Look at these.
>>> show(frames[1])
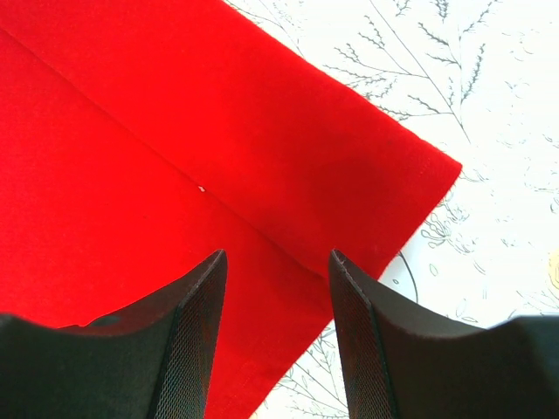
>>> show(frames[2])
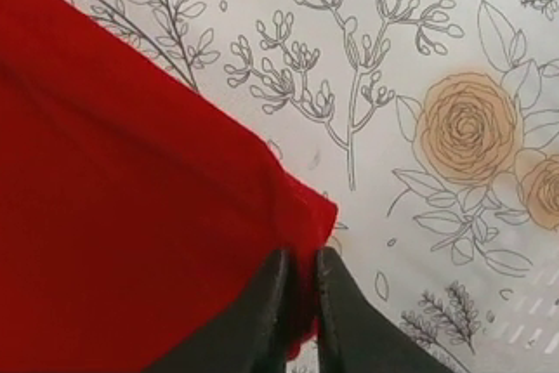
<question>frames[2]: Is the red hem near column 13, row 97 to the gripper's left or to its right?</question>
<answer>Left.</answer>
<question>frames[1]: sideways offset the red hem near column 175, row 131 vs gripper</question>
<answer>5.5 cm left.</answer>
